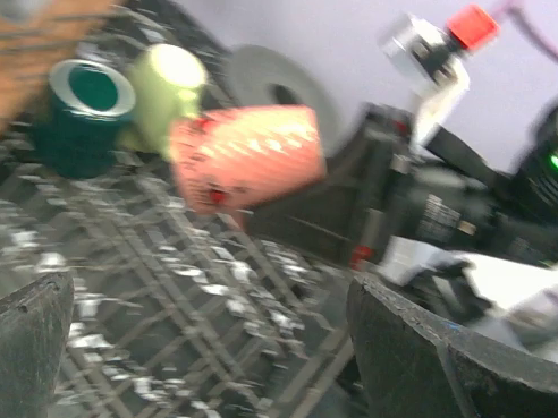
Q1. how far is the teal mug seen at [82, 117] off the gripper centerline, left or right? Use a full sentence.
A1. Measured left/right from the fingertips, the teal mug seen at [82, 117] sits 11.5 cm left.

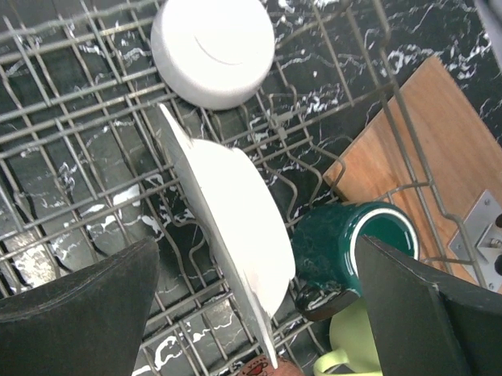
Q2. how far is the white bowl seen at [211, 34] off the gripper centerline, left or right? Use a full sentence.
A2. Measured left/right from the fingertips, the white bowl seen at [211, 34] sits 3.6 cm left.

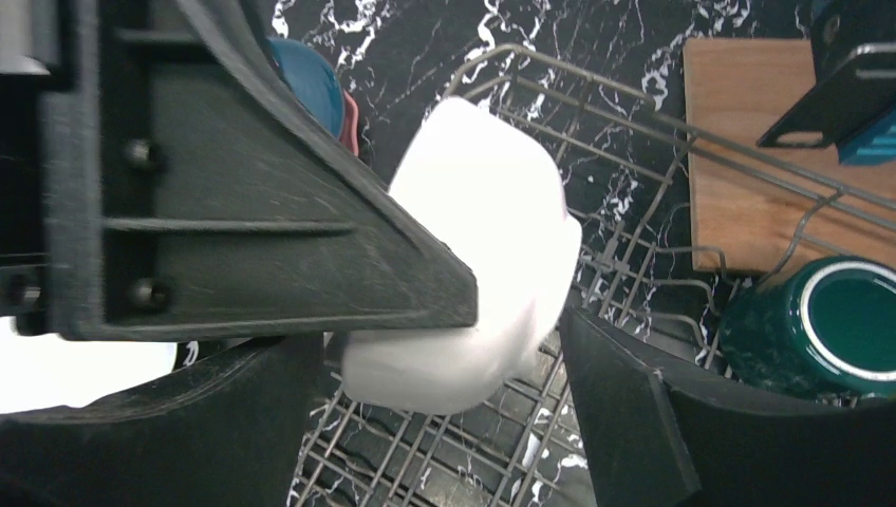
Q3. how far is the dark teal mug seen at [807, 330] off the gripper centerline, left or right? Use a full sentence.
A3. Measured left/right from the fingertips, the dark teal mug seen at [807, 330] sits 21.0 cm right.

